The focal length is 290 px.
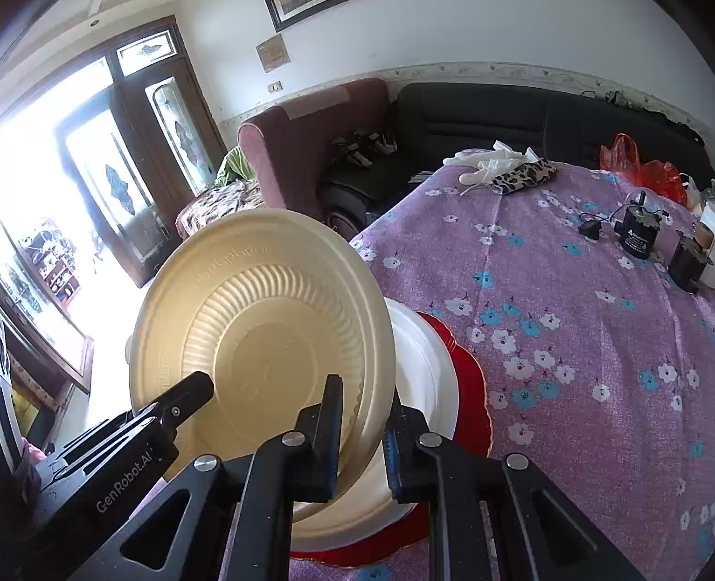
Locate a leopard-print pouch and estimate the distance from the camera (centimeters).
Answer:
[524,176], 40.5 centimeters

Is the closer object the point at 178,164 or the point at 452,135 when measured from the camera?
the point at 452,135

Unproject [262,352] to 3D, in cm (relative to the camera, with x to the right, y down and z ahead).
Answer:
(-5.2, 3.4, 14.9)

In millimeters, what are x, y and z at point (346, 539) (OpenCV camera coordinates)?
(-5, 122, 101)

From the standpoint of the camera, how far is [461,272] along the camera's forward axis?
0.300m

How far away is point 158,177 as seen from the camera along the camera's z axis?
218.1 cm

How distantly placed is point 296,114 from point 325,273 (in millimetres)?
1238

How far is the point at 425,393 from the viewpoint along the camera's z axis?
14.4 centimetres

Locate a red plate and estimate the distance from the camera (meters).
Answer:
[473,379], 0.171 meters

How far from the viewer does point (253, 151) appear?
1.088 m

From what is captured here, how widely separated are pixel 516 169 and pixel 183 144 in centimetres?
311.0

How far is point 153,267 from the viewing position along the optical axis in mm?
2336

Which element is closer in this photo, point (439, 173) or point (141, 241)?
point (439, 173)

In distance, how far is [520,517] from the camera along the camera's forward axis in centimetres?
4.0

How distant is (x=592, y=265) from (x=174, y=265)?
0.410m

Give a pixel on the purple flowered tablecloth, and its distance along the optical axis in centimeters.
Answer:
(571,337), 21.2 centimeters

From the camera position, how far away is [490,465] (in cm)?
6.3

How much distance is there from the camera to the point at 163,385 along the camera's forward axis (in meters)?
0.133

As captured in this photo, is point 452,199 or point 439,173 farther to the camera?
point 439,173

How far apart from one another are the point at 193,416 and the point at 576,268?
392 mm
